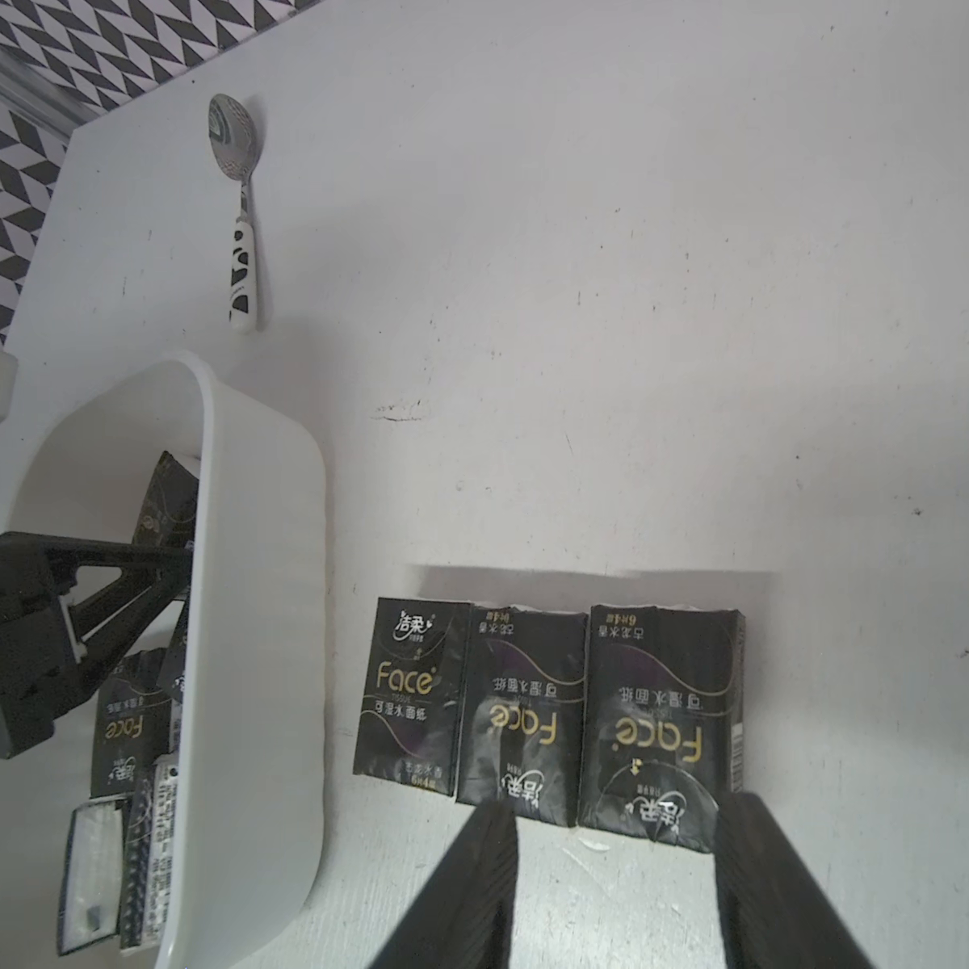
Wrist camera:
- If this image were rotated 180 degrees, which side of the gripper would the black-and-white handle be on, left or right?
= right
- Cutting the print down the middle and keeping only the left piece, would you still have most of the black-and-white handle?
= yes
